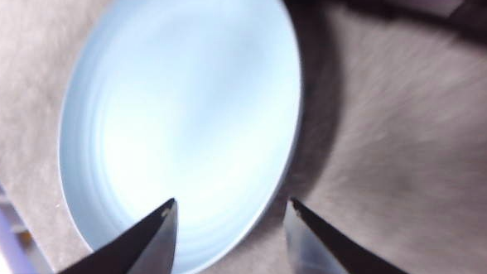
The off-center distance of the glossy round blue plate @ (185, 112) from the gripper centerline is 3cm to the left.
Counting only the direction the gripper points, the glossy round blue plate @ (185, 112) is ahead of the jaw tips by 12cm.
